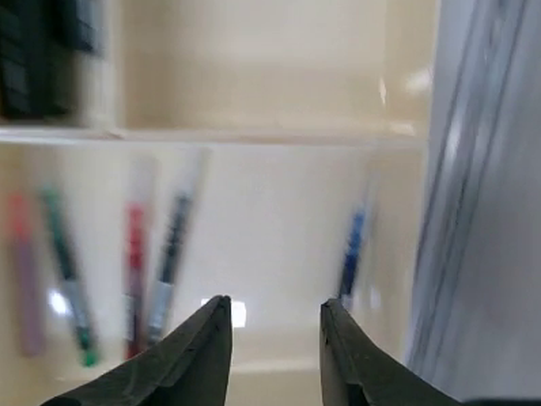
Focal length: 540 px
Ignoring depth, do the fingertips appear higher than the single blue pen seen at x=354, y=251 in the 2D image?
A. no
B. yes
A
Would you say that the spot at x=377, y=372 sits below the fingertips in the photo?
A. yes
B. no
A
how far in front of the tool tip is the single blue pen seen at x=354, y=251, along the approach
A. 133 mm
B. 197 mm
A
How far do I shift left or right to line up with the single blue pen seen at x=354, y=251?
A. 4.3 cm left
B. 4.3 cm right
B
